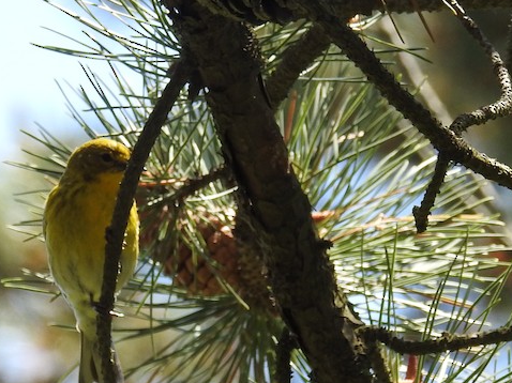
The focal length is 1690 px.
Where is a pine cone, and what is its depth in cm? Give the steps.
Position in the image: (207, 257)
Edges: (141, 220), (274, 301)
Size in the image = √((274 − 141)² + (301 − 220)²) = 156 px
Real size ≈ 6.5 cm
Distance from the camera = focal length × real size / size in the image = 1690 × 6.5 / 156 = 70.4 cm
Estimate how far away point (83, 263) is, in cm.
93.4
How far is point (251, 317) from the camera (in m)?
0.70
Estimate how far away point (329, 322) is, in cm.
58.4
